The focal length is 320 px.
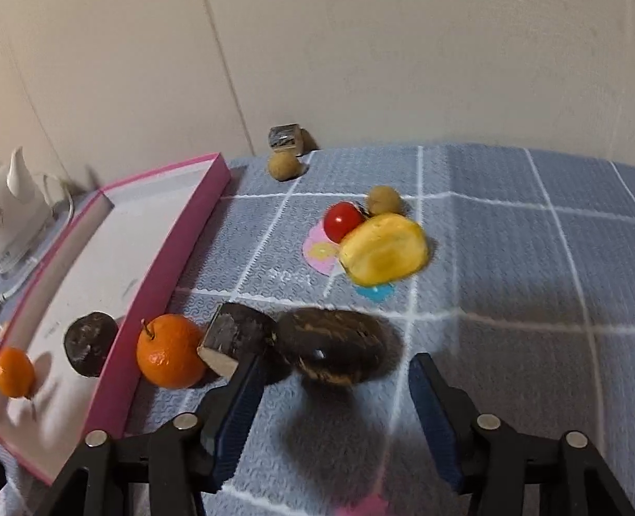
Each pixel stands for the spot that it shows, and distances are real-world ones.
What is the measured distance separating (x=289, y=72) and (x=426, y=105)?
0.13 metres

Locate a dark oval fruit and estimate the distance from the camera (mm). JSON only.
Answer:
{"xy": [332, 346], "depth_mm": 115}

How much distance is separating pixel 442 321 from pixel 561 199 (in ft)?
0.51

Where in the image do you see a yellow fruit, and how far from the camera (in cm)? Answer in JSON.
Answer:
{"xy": [384, 250], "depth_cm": 16.9}

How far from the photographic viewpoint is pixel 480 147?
26.1 centimetres

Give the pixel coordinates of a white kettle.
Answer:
[5,212]

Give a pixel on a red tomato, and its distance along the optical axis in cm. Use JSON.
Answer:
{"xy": [341, 220], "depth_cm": 19.2}

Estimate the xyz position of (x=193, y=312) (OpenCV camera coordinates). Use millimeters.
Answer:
(-80, 34, 193)

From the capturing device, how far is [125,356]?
6.01 inches

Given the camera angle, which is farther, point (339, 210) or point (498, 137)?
point (498, 137)

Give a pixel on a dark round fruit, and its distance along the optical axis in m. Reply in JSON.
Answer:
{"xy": [89, 343], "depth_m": 0.158}

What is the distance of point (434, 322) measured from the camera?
5.96 inches

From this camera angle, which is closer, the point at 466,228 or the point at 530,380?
the point at 530,380

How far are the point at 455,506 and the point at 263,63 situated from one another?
1.154ft

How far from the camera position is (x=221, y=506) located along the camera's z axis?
10.6cm

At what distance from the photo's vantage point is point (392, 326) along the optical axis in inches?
6.14

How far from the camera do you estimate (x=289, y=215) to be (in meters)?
0.24

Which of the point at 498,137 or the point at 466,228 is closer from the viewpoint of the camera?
the point at 466,228

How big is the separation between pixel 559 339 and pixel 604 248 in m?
0.09

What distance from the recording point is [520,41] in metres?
0.18

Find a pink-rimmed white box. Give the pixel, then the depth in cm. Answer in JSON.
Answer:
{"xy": [166, 243], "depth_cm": 20.3}

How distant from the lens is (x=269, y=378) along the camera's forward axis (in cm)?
15.0

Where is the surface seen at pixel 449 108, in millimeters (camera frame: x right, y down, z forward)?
(119, -139, 253)
